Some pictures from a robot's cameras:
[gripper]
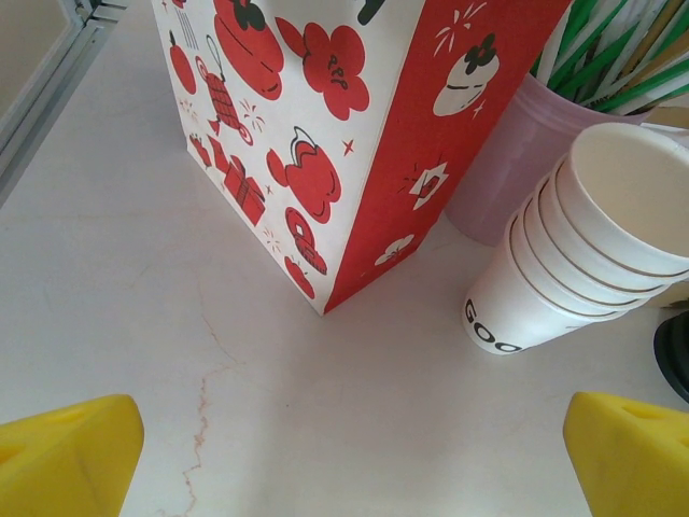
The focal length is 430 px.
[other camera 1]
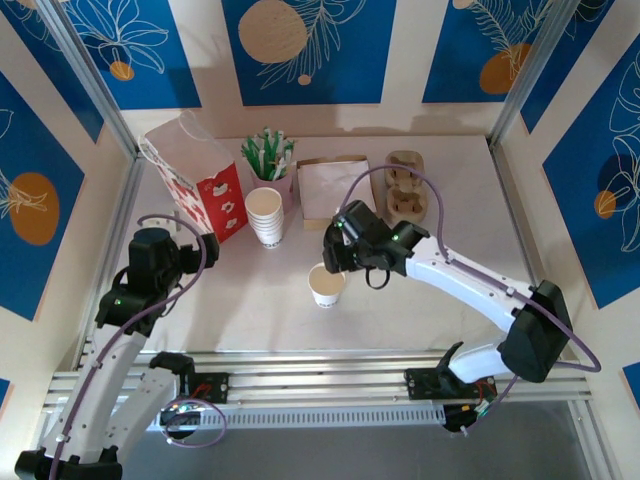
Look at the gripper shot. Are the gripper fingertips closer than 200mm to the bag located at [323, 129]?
Yes
